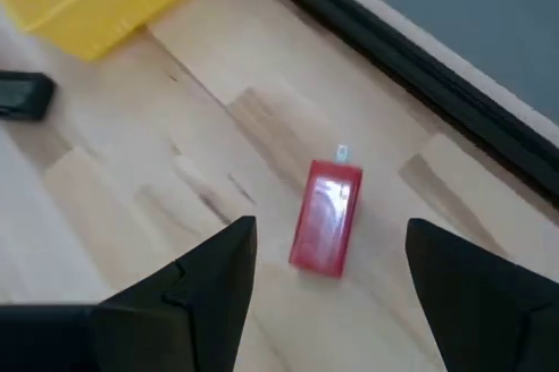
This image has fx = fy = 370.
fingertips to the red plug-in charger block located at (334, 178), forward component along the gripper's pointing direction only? 82 millimeters
